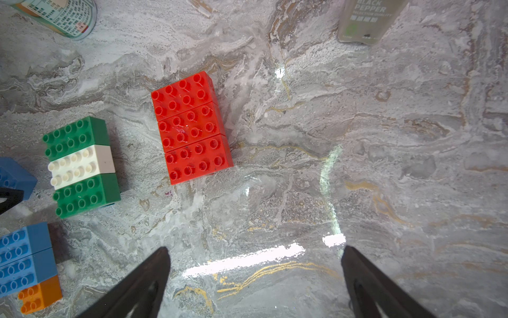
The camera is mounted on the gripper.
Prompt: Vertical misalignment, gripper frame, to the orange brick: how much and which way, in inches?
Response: 5.7 inches down.

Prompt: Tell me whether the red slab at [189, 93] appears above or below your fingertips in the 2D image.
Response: The red slab at [189, 93] appears above the fingertips in the 2D image.

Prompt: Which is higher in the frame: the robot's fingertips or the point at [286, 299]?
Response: In the frame, the robot's fingertips appear higher than the point at [286, 299].

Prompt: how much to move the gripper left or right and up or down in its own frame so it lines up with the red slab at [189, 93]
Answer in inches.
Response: To line the gripper up with the red slab at [189, 93] in its own frame, it should move 2.7 inches to the left and 2.3 inches up.

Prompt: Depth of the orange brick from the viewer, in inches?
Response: The camera is 8.3 inches from the orange brick.

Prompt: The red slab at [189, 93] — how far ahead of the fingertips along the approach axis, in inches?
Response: About 5.1 inches.

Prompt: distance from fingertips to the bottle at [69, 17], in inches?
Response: Something like 13.7 inches.

